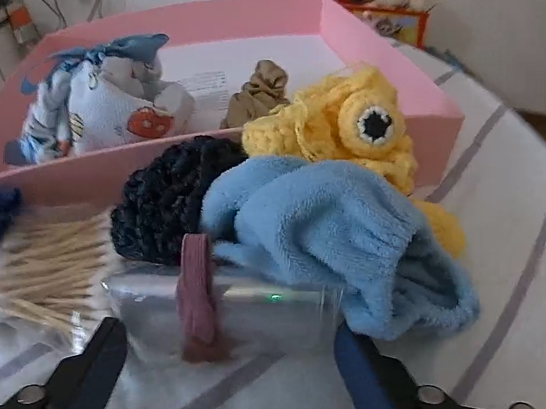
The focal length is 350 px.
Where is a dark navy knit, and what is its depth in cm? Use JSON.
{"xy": [164, 203], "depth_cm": 11.9}
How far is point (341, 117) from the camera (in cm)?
10.8
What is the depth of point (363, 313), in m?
0.091
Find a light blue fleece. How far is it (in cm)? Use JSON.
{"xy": [325, 237], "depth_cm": 8.8}
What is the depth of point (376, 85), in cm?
10.9
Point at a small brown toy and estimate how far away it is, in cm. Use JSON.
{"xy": [259, 94], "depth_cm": 19.0}
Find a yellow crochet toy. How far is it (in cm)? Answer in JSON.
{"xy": [347, 128], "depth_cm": 10.7}
